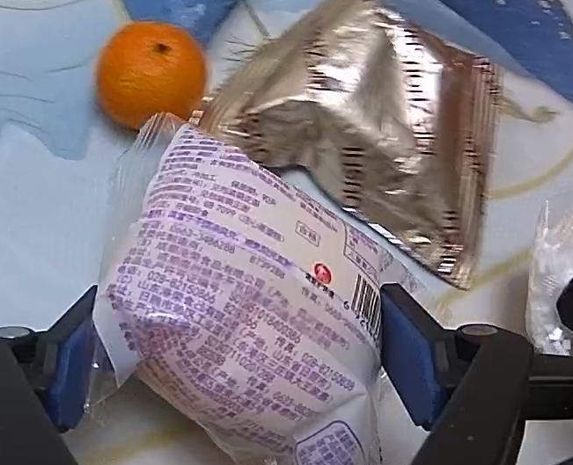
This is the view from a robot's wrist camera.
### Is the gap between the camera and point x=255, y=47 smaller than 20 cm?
No

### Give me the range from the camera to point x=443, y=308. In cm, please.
21.3 cm

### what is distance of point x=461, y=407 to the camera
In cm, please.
8.3 cm

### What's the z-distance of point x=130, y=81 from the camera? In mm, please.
194 mm

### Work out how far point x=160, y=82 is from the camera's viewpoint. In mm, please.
196 mm

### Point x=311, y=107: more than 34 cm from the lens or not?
No

